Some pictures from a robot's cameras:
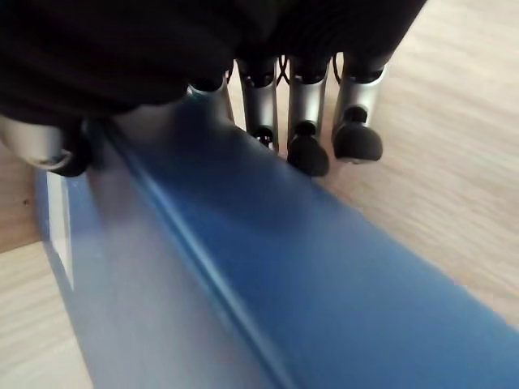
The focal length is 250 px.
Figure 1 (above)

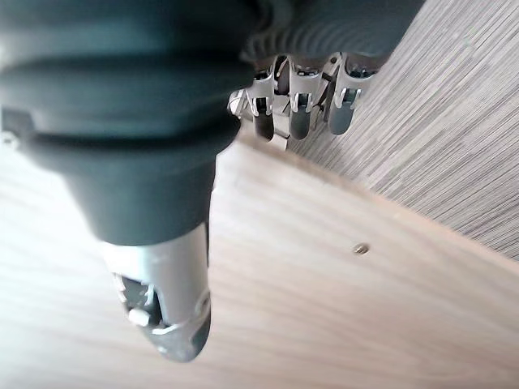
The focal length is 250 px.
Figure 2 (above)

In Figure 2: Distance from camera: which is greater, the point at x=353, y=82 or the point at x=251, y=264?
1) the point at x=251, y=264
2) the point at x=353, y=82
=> 1)
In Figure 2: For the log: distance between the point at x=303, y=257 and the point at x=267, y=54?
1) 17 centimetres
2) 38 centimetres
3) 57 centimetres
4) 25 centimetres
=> 1)
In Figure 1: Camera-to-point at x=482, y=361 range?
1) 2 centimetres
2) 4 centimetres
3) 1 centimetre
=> 2)
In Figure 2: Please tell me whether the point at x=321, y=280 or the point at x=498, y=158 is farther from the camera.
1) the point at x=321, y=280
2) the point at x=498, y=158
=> 2)
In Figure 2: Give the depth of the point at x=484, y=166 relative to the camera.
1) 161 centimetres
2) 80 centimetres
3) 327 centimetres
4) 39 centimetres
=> 2)
